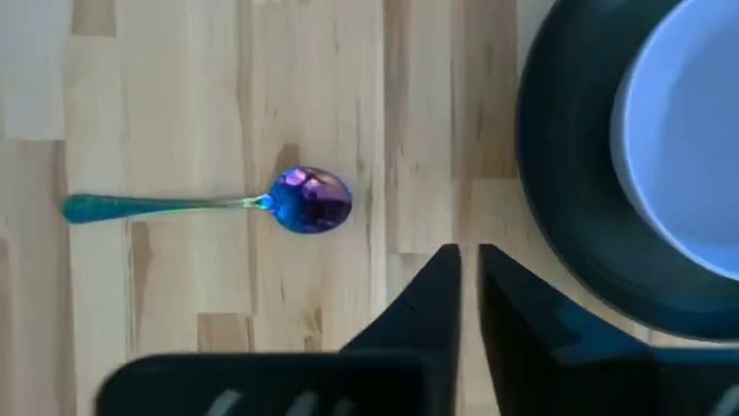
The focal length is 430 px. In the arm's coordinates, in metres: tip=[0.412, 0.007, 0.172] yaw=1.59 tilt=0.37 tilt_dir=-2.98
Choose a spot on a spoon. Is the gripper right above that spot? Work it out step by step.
Spoon: pixel (307, 201)
Going straight down, the gripper lands at: (461, 216)
Gap right in the picture ~ -0.099 m
Gap up in the picture ~ 0.010 m
Picture right, in the arm's axes = (cos(yaw), sin(yaw)) = (cos(1.59), sin(1.59)) = (-0.019, 1.000)
Picture up, in the arm's axes = (-sin(yaw), cos(yaw)) = (-1.000, -0.019)
Move = gap right * picture right + gap up * picture up = -0.099 * (-0.019, 1.000) + 0.010 * (-1.000, -0.019) = (-0.008, -0.099) m
Goal = tip + move = (0.412, 0.007) + (-0.008, -0.099) = (0.404, -0.092) m
Length of the move = sqrt((-0.008)**2 + (-0.099)**2) = 0.099 m
Lined up (within 0.02 m)? 0.099 >= 0.02, so no
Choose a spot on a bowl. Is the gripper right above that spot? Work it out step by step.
Bowl: pixel (729, 136)
Going straight down, the gripper lands at: (461, 216)
Gap right in the picture ~ 0.161 m
Gap up in the picture ~ 0.050 m
Picture right, in the arm's axes = (cos(yaw), sin(yaw)) = (cos(1.59), sin(1.59)) = (-0.019, 1.000)
Picture up, in the arm's axes = (-sin(yaw), cos(yaw)) = (-1.000, -0.019)
Move = gap right * picture right + gap up * picture up = 0.161 * (-0.019, 1.000) + 0.050 * (-1.000, -0.019) = (-0.053, 0.160) m
Goal = tip + move = (0.412, 0.007) + (-0.053, 0.160) = (0.359, 0.167) m
Length of the move = sqrt((-0.053)**2 + 0.160**2) = 0.169 m
Lined up (within 0.02 m)? 0.169 >= 0.02, so no
